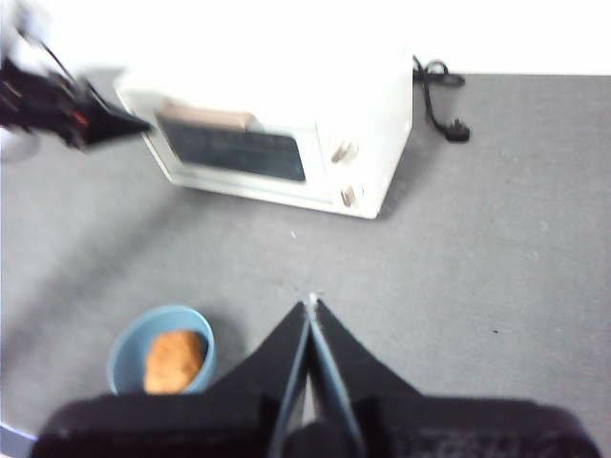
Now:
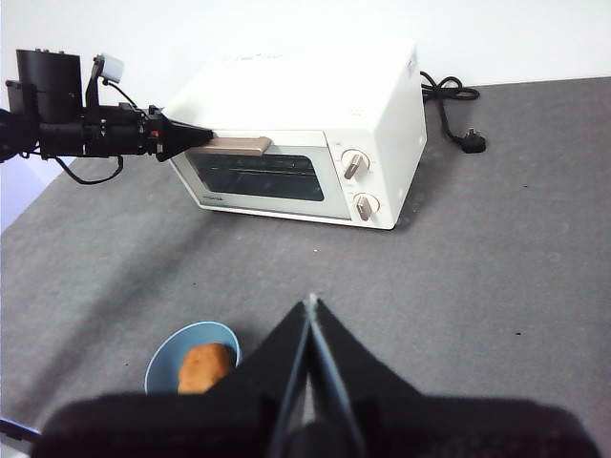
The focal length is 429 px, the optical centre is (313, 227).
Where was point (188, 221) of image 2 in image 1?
[156, 196]
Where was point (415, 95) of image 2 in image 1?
[405, 82]
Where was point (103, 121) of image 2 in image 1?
moved
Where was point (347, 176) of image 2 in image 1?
[333, 159]
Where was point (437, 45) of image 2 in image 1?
[427, 27]
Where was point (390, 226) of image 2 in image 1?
[374, 215]
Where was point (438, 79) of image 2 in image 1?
[425, 62]
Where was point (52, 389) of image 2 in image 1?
[4, 371]
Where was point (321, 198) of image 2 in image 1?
[302, 181]
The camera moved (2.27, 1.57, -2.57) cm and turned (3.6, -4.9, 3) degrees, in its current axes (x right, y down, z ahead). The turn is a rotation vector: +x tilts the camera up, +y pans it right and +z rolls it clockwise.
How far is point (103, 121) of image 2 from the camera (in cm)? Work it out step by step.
In image 1: it moved, so can't triangulate
Depth ~ 50.5 cm
